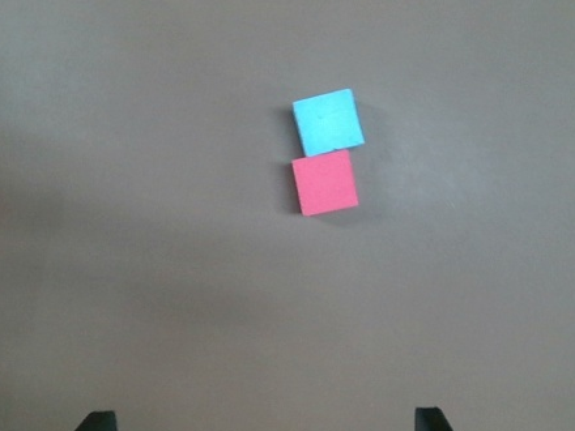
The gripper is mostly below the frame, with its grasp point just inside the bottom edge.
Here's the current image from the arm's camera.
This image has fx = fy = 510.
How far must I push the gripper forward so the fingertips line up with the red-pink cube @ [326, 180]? about 37.4 cm
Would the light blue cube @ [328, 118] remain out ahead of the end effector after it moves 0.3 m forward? yes
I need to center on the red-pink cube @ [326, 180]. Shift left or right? right
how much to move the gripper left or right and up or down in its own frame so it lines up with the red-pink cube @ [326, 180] 4.0 cm right, 7.0 cm up
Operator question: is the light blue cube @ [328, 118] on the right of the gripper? yes
